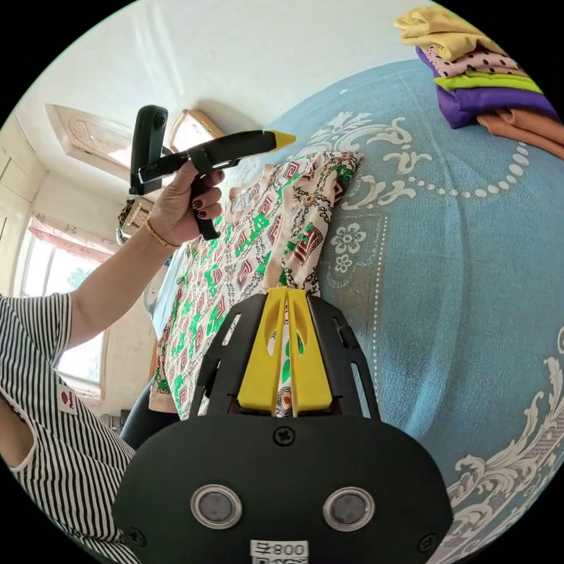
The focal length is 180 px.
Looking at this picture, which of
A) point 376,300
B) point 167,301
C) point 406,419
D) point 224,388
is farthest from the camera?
point 167,301

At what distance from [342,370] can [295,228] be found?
0.183 metres

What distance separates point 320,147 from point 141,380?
13.892 ft

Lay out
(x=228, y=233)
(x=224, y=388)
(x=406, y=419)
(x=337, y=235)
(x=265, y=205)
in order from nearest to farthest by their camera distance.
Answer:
(x=224, y=388) → (x=406, y=419) → (x=337, y=235) → (x=265, y=205) → (x=228, y=233)

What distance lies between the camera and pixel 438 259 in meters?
0.106

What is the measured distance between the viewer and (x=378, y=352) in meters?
0.115

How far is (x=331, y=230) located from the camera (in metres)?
0.192

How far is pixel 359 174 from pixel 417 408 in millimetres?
240

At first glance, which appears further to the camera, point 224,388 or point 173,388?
point 173,388

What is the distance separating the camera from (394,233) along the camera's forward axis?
13.9cm

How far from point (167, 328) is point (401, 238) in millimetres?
631

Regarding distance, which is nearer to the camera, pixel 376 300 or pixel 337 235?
pixel 376 300

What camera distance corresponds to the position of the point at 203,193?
21.0 centimetres

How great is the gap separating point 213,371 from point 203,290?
1.209 ft

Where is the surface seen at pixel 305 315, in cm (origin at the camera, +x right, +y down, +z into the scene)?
(1.3, 1.8, 9.6)

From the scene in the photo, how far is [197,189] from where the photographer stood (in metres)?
0.207

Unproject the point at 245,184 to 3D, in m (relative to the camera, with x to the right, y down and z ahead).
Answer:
(-0.099, -0.267, 0.462)

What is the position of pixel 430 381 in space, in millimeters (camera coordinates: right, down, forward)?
(95, 61, 82)

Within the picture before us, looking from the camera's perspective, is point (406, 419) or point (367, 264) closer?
point (406, 419)

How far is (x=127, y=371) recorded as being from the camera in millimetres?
2453

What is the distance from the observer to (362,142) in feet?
0.673

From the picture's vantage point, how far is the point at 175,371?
375 mm

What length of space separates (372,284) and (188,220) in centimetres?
23.6
